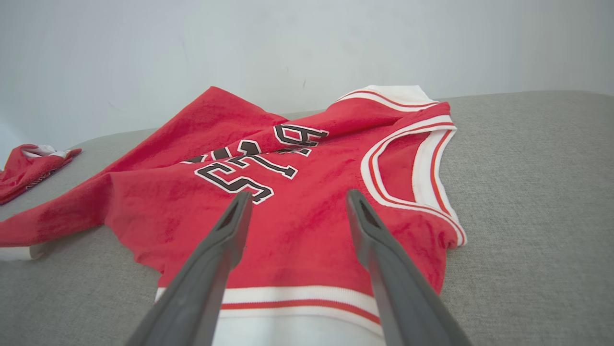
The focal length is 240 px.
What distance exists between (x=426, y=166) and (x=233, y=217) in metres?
0.180

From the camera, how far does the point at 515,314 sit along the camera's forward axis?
0.120 meters

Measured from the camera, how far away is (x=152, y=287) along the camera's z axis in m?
0.170

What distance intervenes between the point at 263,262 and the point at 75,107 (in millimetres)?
923

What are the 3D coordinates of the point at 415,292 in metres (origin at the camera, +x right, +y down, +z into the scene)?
(0.030, 0.029, 0.065)

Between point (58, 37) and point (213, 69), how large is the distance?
443 mm

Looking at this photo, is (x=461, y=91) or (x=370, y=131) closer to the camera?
(x=370, y=131)

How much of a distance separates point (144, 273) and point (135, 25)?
63.5 cm

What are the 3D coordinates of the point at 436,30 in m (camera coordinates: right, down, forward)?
(0.252, -0.313, 0.447)

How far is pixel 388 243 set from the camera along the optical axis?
0.081 m

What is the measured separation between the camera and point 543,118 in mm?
258

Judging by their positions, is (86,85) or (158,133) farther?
(86,85)

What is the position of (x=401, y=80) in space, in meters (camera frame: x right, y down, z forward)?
(0.205, -0.241, 0.509)

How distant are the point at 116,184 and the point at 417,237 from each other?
0.244 m

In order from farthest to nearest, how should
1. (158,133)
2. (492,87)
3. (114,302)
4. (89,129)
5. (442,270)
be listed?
(89,129), (492,87), (158,133), (114,302), (442,270)

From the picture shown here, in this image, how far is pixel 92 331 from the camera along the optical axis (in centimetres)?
15.5

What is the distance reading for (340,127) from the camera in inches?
10.41

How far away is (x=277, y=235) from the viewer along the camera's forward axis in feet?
0.579

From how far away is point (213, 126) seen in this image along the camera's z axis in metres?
0.286

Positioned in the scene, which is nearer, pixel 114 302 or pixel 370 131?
pixel 114 302

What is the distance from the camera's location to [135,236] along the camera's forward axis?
0.621 ft

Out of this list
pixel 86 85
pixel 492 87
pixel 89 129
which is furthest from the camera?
pixel 89 129

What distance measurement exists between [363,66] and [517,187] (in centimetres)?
42.5
